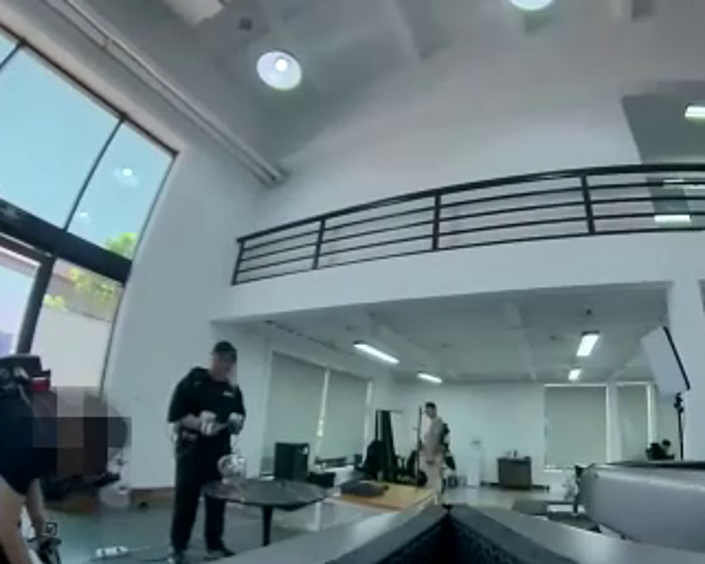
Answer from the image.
(1) quick q: point column 405, row 400 under 9m from the cam? (Y/N)
Solution: Y
(2) Tell me how far into the scene point column 460, row 126 sits, measured from the camera. No need to be exact.
Solution: Around 3.5m
(3) distance from camera to point column 594, row 47? No need to be exact.
Solution: Around 2.8m
(4) Give me the depth of point column 196, row 286. No need to be exact.
Solution: Around 4.1m
